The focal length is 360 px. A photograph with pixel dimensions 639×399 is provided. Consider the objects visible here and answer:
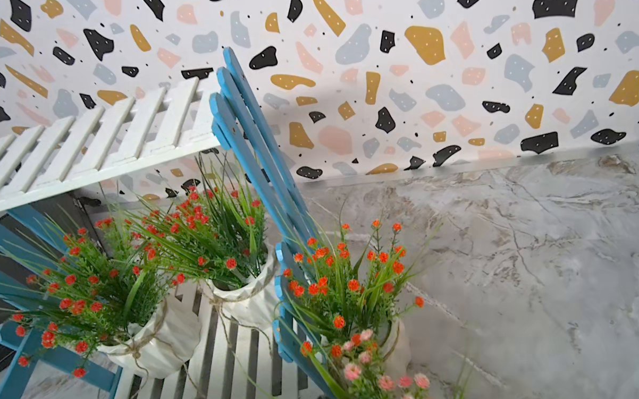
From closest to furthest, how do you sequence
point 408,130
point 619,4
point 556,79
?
point 619,4 → point 556,79 → point 408,130

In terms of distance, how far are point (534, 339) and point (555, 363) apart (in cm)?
3.1

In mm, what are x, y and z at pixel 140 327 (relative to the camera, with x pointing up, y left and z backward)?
(-141, 202, -441)

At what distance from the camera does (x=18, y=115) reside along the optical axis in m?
0.72

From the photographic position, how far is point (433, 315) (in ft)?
1.37

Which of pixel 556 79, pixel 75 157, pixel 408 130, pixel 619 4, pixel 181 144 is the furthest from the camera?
pixel 408 130

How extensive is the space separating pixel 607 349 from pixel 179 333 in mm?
490

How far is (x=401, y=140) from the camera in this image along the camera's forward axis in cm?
59.8

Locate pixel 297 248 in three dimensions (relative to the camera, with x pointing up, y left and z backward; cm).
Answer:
(-5.0, 2.0, -38.6)

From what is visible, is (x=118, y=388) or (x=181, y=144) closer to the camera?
(x=181, y=144)

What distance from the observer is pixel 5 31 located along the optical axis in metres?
0.61

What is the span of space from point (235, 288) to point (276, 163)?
0.14m

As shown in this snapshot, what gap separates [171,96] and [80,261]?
0.601ft

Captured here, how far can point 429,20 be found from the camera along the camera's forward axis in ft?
1.54

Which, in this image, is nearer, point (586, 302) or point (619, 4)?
point (586, 302)

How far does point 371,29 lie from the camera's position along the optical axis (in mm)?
494

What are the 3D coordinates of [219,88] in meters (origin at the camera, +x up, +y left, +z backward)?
(0.090, 0.083, -0.341)

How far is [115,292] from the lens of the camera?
1.389 feet

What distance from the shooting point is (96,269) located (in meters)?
0.42

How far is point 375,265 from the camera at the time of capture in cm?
31.6

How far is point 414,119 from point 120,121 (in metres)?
0.40

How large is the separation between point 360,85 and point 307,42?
3.64 inches
